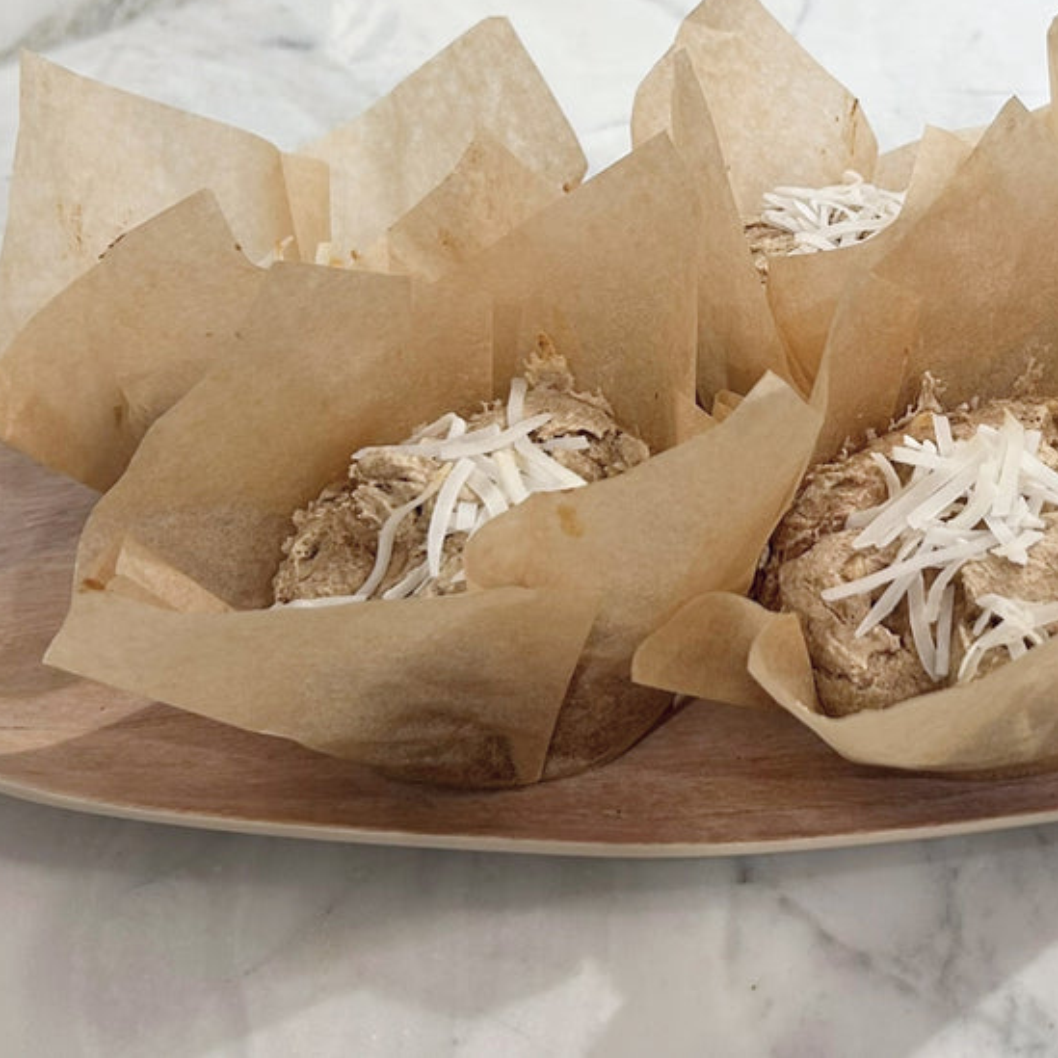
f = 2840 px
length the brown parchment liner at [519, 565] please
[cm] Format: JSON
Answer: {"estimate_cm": 13.0}
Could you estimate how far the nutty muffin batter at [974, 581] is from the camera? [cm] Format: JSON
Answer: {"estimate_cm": 47.0}
